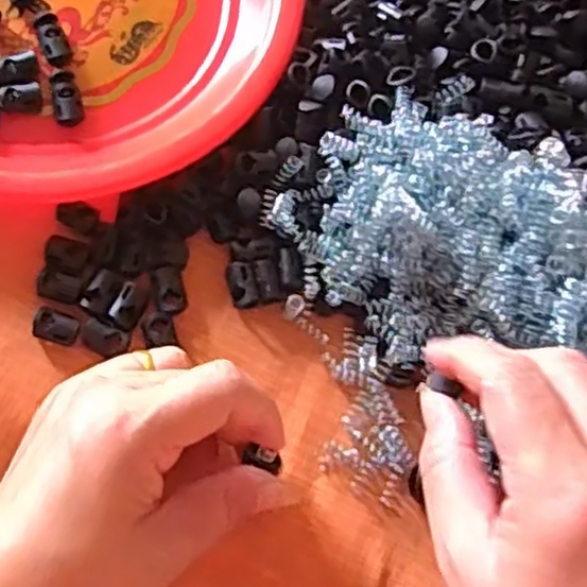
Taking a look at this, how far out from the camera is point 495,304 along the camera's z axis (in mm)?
324

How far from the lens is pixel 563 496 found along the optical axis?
9.58 inches

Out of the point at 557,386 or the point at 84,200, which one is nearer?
the point at 557,386

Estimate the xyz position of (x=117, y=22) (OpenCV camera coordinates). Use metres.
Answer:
(-0.091, -0.140, 0.363)

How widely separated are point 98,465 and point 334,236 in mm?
147

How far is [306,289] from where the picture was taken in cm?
34.2

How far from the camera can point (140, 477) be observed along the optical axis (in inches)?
10.16

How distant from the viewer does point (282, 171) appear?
0.346 metres

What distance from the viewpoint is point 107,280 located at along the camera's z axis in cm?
32.3

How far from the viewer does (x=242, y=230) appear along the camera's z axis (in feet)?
1.148

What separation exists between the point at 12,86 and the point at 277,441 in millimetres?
201

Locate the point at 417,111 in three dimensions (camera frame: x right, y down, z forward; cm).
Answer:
(5.5, -8.3, 34.4)

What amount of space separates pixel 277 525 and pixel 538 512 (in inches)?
4.43

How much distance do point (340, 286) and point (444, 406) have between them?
6.9cm

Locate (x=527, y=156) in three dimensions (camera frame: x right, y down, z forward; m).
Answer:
(0.096, -0.059, 0.330)

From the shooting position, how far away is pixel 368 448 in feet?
1.111

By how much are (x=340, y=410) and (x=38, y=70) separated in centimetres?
21.1

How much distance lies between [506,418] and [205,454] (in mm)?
117

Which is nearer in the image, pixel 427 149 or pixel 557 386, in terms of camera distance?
pixel 557 386

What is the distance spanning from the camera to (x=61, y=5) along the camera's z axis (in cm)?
35.6
